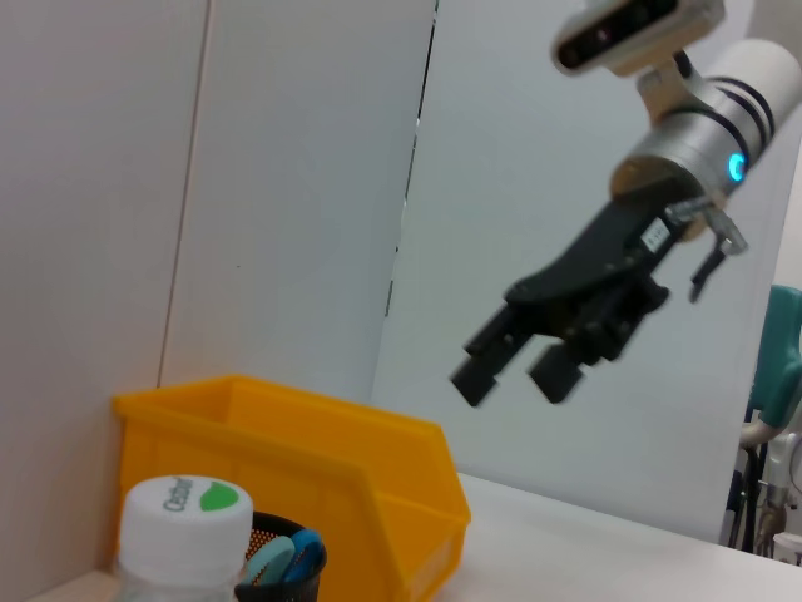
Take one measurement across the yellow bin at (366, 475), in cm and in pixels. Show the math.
Actual size ≈ 23.9 cm
Edges: (122, 450), (463, 533)
Apparent size = √((463 - 122)² + (533 - 450)²) = 351 px
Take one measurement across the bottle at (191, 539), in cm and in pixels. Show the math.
Actual size ≈ 3.1 cm
Edges: (119, 539), (248, 539)
Apparent size = 248 - 119 = 129 px
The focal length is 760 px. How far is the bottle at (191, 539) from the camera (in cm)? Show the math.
Distance from the camera = focal length · actual size / apparent size = 760 · 3.1 / 129 = 18.3 cm
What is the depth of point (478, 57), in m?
0.86
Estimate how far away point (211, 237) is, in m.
0.57
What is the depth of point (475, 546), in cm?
67.0
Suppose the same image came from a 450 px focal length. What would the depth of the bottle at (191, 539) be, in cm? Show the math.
Distance from the camera = focal length · actual size / apparent size = 450 · 3.1 / 129 = 10.8 cm
